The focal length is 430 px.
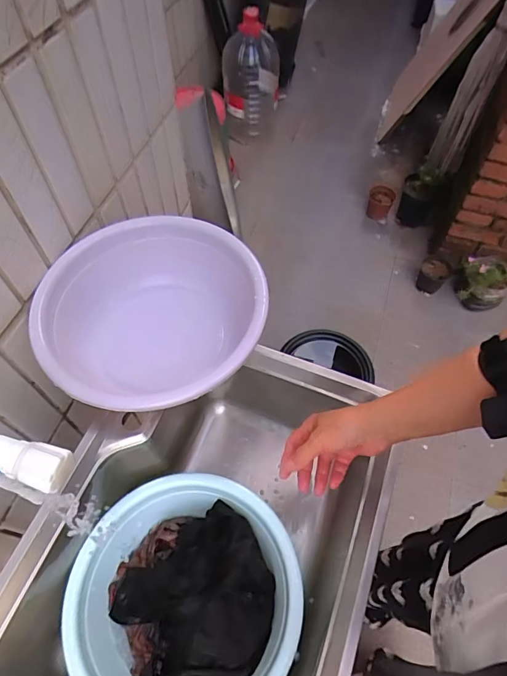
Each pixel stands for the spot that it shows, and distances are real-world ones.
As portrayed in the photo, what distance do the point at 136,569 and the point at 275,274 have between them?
1.257m

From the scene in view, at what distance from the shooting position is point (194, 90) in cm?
175.6

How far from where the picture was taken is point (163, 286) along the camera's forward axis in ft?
2.334

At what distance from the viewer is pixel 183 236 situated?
2.289 feet

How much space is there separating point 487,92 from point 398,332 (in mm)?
951

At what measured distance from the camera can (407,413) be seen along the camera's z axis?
1.479ft

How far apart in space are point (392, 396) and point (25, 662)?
61.6 cm

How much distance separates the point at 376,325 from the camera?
174.8 centimetres

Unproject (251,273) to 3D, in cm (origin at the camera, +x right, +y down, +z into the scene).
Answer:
(-0.3, -9.7, 64.4)

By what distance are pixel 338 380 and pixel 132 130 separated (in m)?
0.574

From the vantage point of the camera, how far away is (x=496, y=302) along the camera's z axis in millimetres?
1613

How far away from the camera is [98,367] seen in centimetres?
63.0

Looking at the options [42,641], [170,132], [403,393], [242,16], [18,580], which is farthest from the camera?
[242,16]

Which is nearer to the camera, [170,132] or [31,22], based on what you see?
[31,22]

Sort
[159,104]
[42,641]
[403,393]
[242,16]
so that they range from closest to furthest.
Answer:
[403,393]
[42,641]
[159,104]
[242,16]

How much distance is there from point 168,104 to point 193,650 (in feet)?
3.130

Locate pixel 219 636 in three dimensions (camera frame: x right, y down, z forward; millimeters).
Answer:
(-45, 390, 561)

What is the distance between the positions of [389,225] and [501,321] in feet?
2.096

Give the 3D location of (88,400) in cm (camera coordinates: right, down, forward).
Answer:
(-20.3, 7.7, 52.9)

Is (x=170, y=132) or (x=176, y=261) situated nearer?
(x=176, y=261)

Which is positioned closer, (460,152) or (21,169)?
(21,169)

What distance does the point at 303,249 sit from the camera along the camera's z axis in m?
1.789

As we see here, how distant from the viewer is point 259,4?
1995 mm
